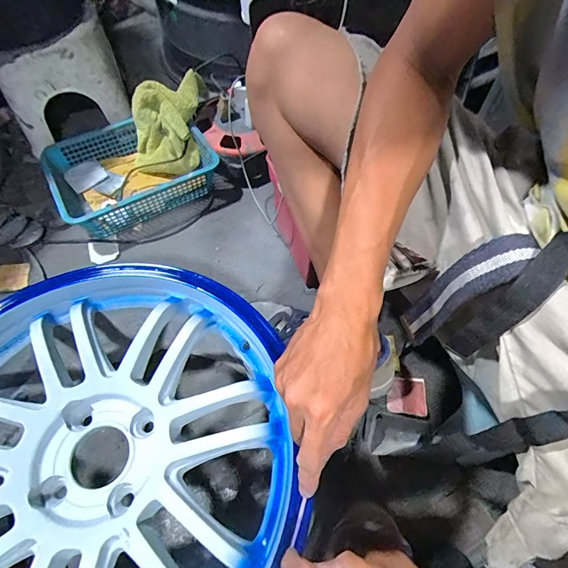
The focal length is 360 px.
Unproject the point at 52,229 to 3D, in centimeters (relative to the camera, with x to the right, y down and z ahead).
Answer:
(-44.8, -10.5, 70.2)

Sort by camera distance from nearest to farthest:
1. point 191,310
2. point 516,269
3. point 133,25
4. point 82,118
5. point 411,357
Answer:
1. point 516,269
2. point 191,310
3. point 411,357
4. point 82,118
5. point 133,25

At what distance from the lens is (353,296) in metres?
0.307

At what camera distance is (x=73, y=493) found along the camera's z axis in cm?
36.0

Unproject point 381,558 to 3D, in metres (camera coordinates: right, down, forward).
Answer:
(0.106, 0.301, 0.398)

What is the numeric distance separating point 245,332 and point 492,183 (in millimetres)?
304

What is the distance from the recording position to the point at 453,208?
35.3 centimetres

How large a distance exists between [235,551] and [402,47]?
0.452 meters

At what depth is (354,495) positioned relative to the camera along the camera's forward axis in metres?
0.513

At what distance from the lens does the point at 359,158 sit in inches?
12.85

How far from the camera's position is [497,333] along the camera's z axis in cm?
30.4

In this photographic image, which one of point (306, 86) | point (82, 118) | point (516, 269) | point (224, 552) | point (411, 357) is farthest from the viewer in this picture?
point (82, 118)

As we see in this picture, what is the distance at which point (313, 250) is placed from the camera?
19.76 inches

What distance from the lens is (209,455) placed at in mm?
356

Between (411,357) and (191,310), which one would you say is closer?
(191,310)

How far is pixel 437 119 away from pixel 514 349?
0.671ft

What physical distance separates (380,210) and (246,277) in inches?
15.95

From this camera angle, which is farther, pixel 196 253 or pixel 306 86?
pixel 196 253

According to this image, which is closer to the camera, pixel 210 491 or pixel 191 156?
pixel 210 491

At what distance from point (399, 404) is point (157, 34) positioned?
42.41 inches

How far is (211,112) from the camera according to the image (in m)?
0.760

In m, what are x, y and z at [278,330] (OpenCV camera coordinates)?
(-0.009, 0.074, 0.573)

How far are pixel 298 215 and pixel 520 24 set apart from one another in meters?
0.286
